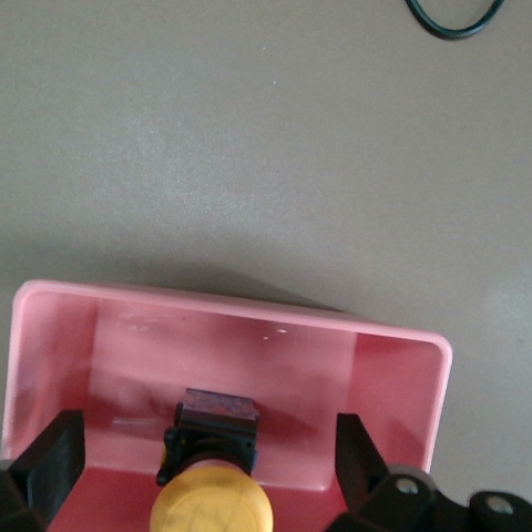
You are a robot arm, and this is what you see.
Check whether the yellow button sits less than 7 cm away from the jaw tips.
Yes
